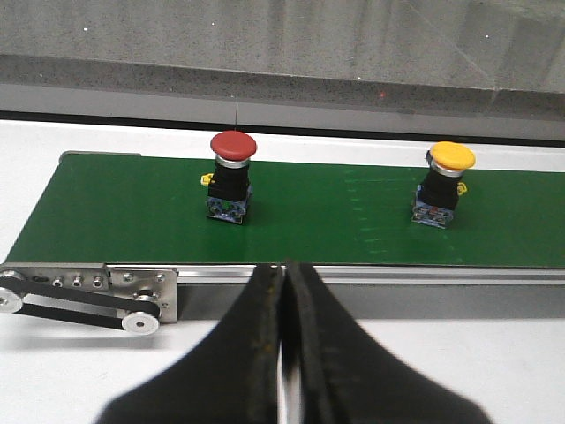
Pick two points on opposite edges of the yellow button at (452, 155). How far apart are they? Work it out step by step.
Physical size ≈ 3.6 cm
Endpoints: (431, 150), (474, 161)
Size in the image = √((474 − 431)² + (161 − 150)²) = 44 px
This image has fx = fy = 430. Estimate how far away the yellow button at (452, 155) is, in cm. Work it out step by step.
Distance from the camera = focal length × physical size ÷ size in the image = 430 × 3.6 ÷ 44 = 35.2 cm
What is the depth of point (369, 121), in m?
0.653
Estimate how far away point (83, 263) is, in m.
0.333
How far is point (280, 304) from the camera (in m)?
0.103
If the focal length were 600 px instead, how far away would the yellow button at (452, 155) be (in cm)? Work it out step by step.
Distance from the camera = focal length × physical size ÷ size in the image = 600 × 3.6 ÷ 44 = 49.1 cm
